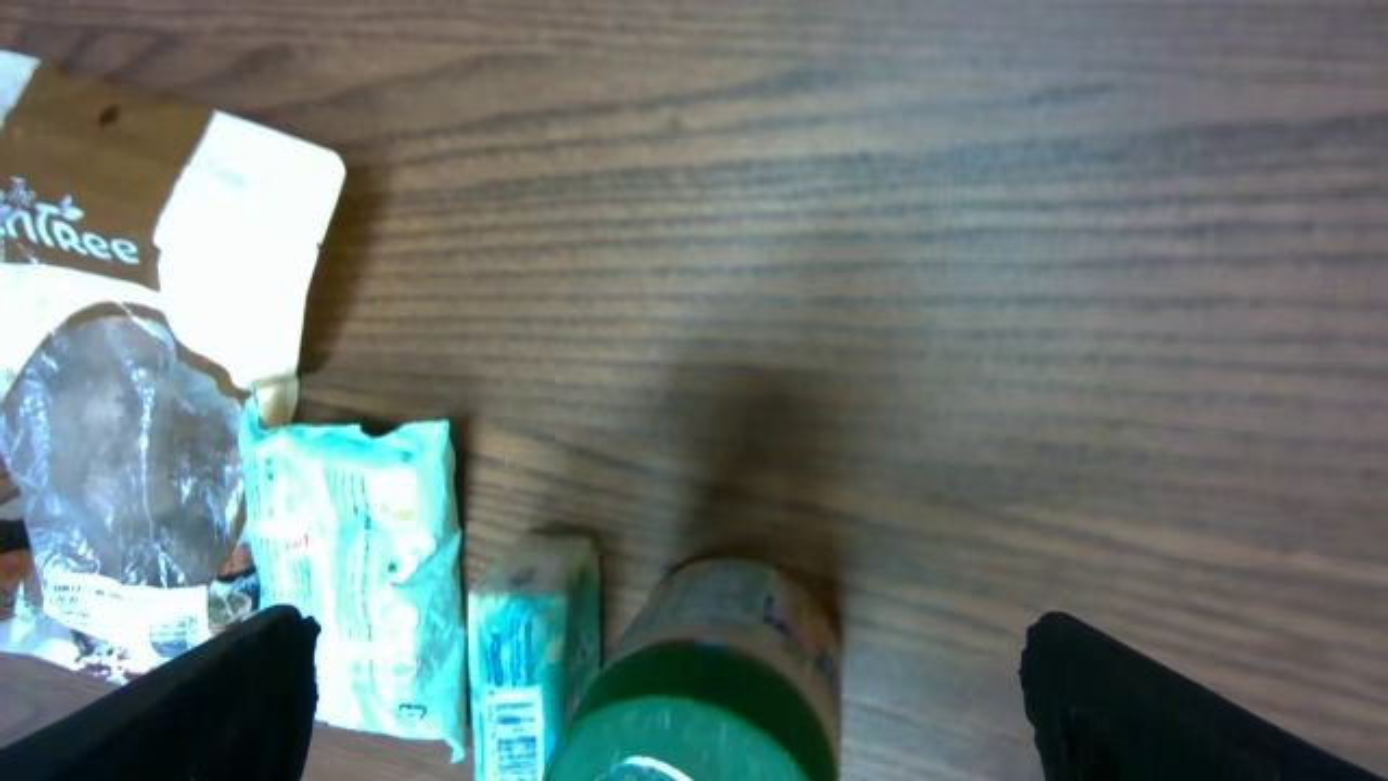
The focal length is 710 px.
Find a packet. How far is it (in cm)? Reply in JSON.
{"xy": [165, 202], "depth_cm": 20.6}
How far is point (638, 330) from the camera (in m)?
0.23
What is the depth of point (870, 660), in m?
0.22
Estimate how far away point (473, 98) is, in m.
0.23
